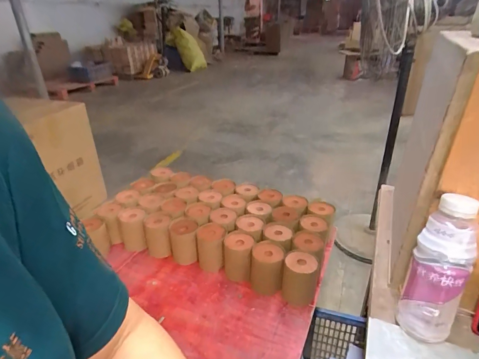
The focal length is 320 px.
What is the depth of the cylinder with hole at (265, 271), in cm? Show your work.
Endpoints: (269, 241), (263, 294)
True size ≈ 14.3 cm
Size in the image = sqrt((269 - 263)^2 + (294 - 241)^2) = 53 px
Depth = focal length * true size / size in the image = 320 * 14.3 / 53 = 86.3 cm
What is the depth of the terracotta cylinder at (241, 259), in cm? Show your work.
Endpoints: (240, 231), (232, 281)
True size ≈ 13.9 cm
Size in the image = sqrt((240 - 232)^2 + (281 - 231)^2) = 51 px
Depth = focal length * true size / size in the image = 320 * 13.9 / 51 = 87.2 cm
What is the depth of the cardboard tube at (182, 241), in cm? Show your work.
Endpoints: (184, 217), (182, 265)
True size ≈ 14.1 cm
Size in the image = sqrt((184 - 182)^2 + (265 - 217)^2) = 48 px
Depth = focal length * true size / size in the image = 320 * 14.1 / 48 = 94.0 cm
